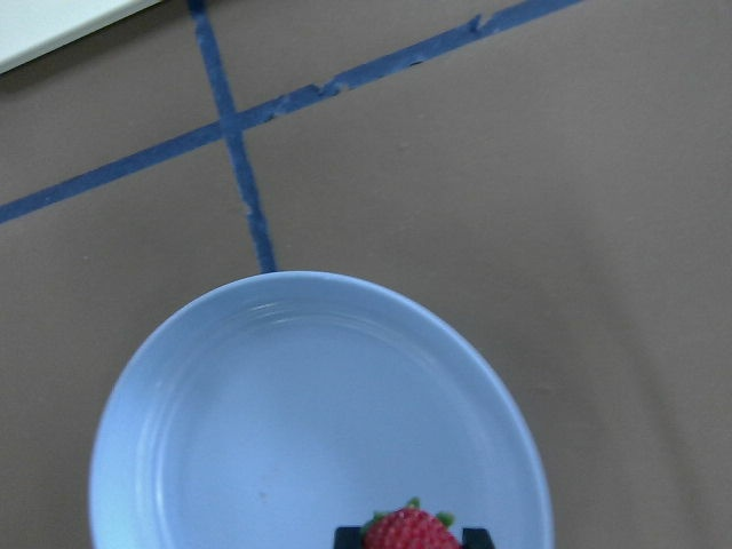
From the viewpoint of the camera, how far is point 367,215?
0.251 metres

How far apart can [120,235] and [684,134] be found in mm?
274

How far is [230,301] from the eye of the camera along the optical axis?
239 millimetres

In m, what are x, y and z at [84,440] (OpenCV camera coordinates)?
(-0.149, 0.088, 0.277)

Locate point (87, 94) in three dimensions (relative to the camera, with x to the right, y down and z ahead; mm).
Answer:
(-154, -98, 290)

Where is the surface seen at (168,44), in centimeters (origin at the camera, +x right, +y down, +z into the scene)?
(-10.6, -12.2, 28.1)

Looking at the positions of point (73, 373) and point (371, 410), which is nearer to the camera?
point (371, 410)

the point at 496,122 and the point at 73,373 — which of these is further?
the point at 73,373

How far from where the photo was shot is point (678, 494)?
21.5 centimetres

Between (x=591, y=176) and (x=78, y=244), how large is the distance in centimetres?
26.1

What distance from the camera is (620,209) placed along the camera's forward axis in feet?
0.747

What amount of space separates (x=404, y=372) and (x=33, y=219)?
22.2 centimetres

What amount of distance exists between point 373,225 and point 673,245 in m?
0.129

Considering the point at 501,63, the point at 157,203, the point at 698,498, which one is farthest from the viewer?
the point at 157,203

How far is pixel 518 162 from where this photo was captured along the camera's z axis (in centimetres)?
23.8

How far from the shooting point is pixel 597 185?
0.230 meters

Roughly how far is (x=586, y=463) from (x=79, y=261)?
269 mm

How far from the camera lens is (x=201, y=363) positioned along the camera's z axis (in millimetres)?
255

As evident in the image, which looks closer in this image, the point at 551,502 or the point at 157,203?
the point at 551,502

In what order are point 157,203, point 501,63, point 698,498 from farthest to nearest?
1. point 157,203
2. point 501,63
3. point 698,498

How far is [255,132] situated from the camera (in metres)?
0.267

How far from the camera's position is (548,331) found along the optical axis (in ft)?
0.752

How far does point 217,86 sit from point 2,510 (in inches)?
10.07
